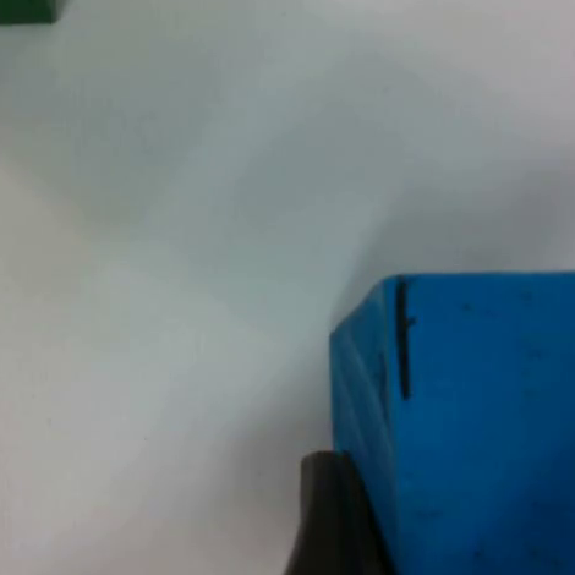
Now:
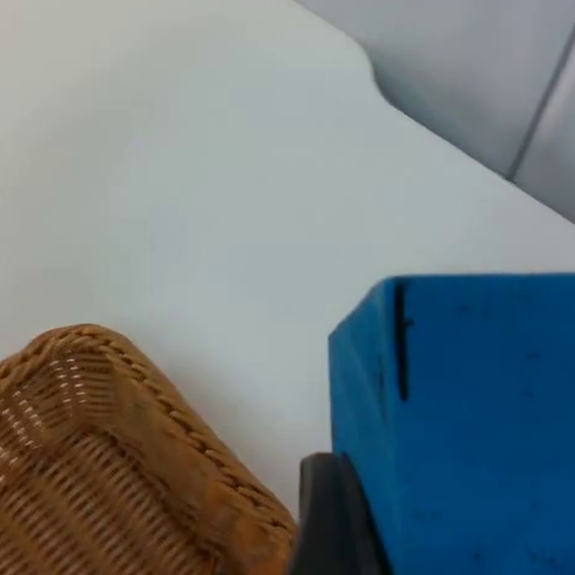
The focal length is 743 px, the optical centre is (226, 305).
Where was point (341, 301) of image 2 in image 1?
out of view
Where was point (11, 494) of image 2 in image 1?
out of view
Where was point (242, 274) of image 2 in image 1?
out of view
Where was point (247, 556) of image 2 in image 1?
out of view
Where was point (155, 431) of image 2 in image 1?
out of view
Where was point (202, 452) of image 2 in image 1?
out of view
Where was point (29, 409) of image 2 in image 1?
out of view
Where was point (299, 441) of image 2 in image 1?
out of view
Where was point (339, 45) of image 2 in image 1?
out of view
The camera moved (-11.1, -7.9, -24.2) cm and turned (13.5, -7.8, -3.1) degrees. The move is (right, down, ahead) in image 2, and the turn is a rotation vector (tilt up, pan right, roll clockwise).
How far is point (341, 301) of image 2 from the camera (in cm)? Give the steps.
In image 1: out of view, so can't triangulate
Depth by eye ≈ 44.4 cm
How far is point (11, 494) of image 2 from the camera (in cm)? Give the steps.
In image 1: out of view, so can't triangulate
Depth by eye ≈ 39.4 cm
